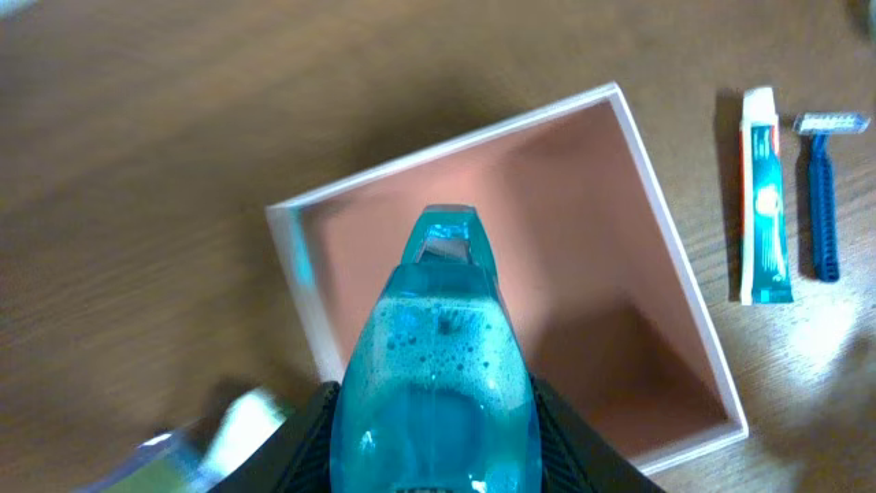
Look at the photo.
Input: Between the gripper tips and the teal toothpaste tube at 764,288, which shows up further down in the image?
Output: The gripper tips are further down in the image.
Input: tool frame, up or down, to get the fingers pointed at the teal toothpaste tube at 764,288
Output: You'd move down.
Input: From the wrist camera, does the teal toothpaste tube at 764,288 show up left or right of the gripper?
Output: Going by the photo, right.
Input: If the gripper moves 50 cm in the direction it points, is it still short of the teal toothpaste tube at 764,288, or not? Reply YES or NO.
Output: NO
